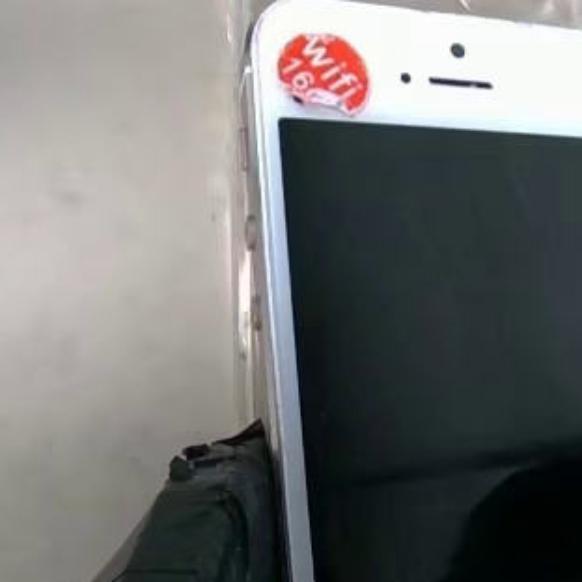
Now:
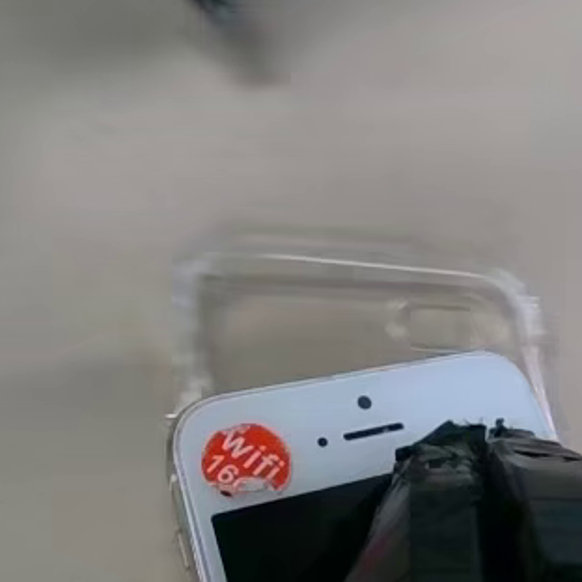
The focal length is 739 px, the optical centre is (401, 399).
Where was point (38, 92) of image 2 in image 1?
out of view
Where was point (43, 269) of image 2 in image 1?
out of view
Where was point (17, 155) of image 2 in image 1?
out of view
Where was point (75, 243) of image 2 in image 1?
out of view
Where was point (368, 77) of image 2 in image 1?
out of view
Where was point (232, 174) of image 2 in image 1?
out of view
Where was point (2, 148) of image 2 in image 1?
out of view
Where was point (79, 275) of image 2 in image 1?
out of view
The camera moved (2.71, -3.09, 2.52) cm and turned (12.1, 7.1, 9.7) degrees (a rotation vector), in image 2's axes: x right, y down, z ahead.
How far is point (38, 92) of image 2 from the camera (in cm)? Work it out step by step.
Match in image 1: out of view, so can't triangulate
Depth ≈ 11.0 cm
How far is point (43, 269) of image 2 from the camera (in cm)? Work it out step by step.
Match in image 1: out of view, so can't triangulate
Depth ≈ 10.3 cm
